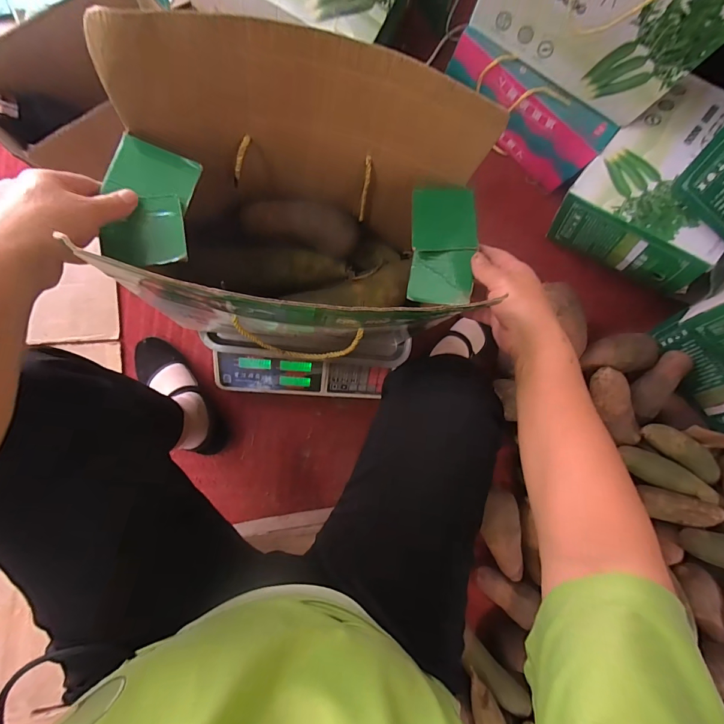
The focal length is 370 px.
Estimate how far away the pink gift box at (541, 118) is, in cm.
72.8
